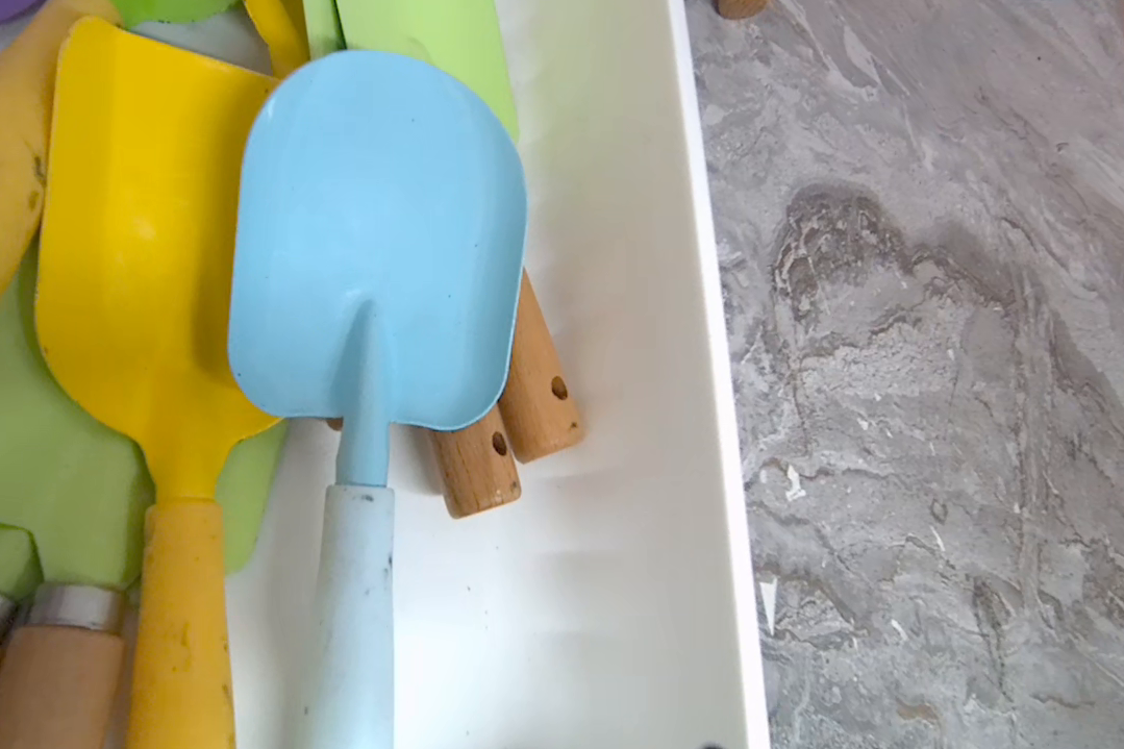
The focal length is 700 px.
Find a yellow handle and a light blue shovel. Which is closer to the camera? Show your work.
Yellow handle: pixel (180, 679), depth ≈ 14.6 cm
Light blue shovel: pixel (381, 176), depth ≈ 16.7 cm
Compare the depths: 14.6 < 16.7
Closer: yellow handle
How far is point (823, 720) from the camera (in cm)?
27.6
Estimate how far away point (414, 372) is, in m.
0.17
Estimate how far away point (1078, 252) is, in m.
0.47
